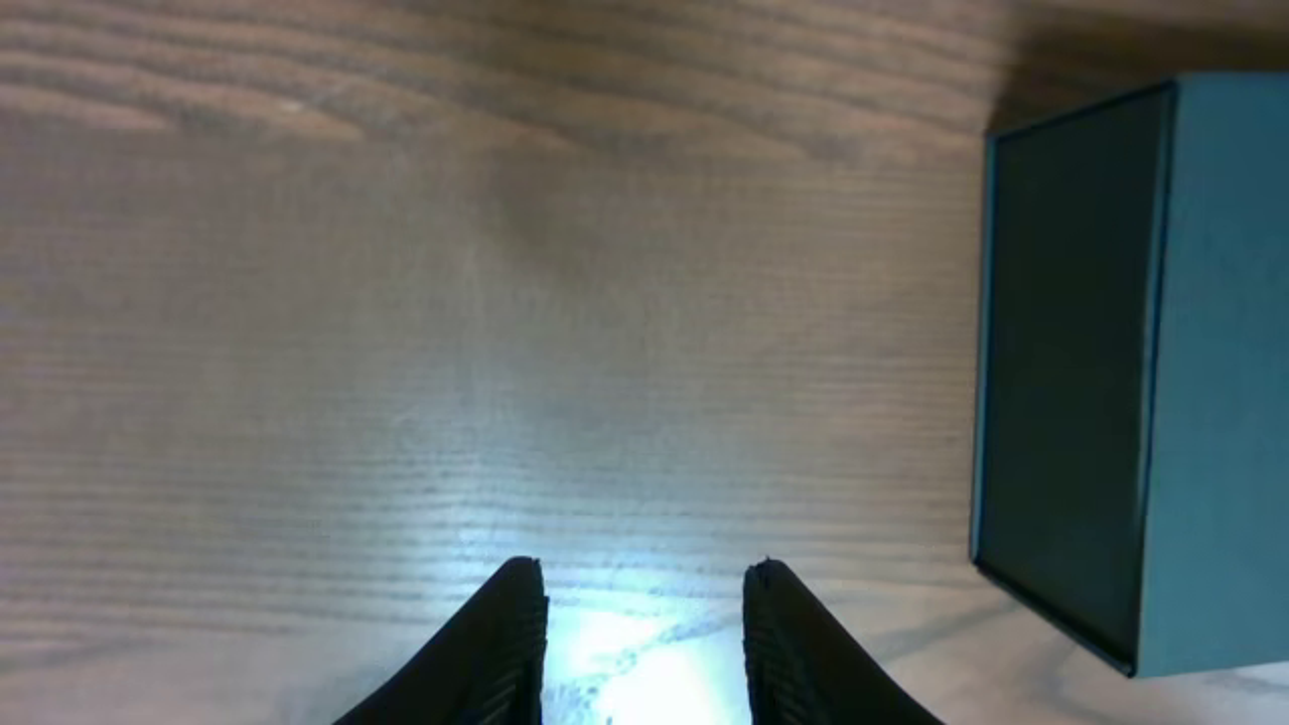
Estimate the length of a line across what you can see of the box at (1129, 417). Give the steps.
Actual size ≈ 17.7 cm
Edges: (1129, 95), (1129, 673)
Apparent size = 673 − 95 = 578 px
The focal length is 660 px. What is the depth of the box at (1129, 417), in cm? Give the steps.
Distance from the camera = focal length × actual size / apparent size = 660 × 17.7 / 578 = 20.2 cm
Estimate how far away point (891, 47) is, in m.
0.250
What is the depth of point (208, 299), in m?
0.225
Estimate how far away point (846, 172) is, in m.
0.253
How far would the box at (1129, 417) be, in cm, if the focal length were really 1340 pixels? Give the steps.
Distance from the camera = focal length × actual size / apparent size = 1340 × 17.7 / 578 = 41.0 cm
